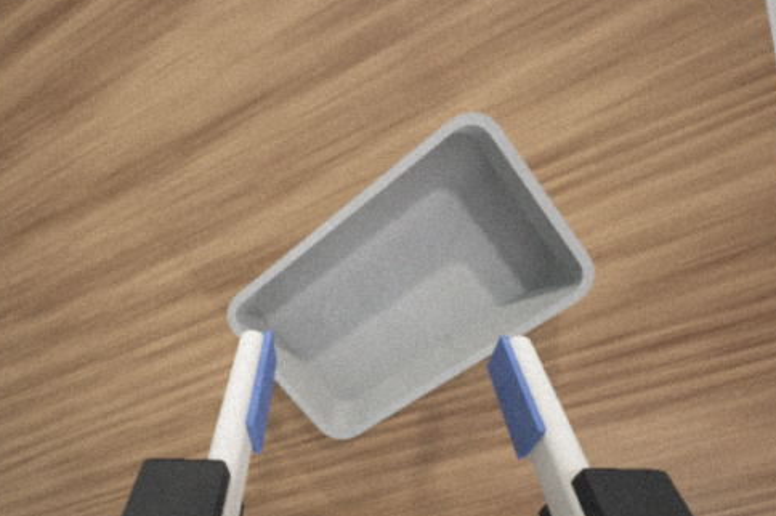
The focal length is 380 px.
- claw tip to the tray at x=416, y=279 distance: 7 centimeters.
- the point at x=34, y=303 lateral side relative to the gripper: Left.
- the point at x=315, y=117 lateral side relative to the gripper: Left.
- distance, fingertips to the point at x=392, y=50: 13 centimeters.
